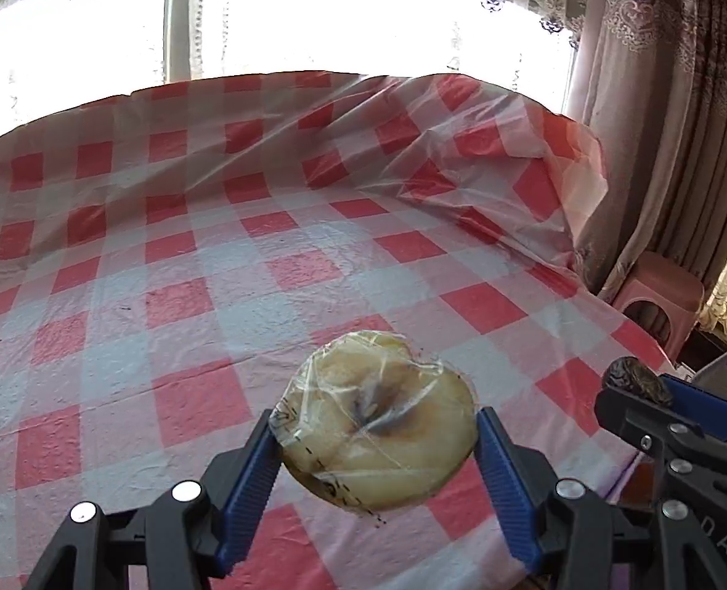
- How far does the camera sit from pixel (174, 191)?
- Approximately 455 mm.
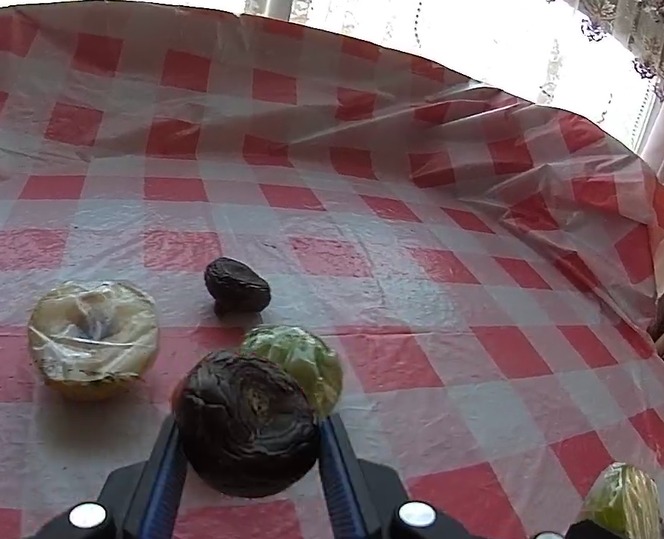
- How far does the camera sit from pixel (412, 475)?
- Approximately 204 mm.
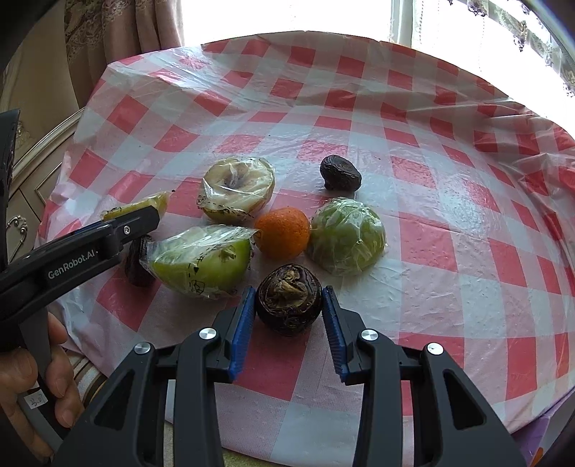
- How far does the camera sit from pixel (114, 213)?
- Approximately 130 mm.
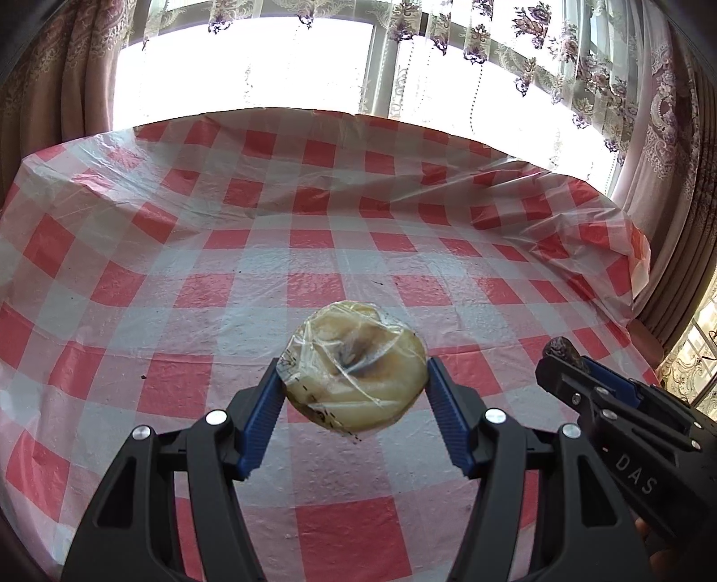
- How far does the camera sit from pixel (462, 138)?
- Approximately 503 mm.
